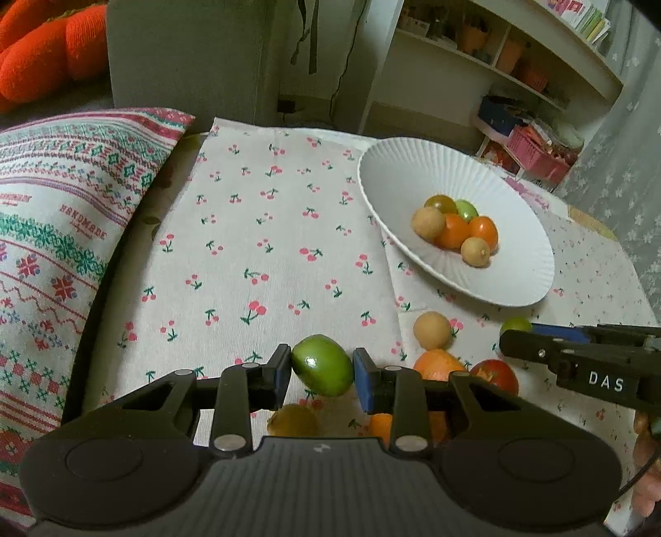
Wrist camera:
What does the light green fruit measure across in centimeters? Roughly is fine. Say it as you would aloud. three centimetres
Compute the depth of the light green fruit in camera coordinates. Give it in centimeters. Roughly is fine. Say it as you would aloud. fourteen centimetres
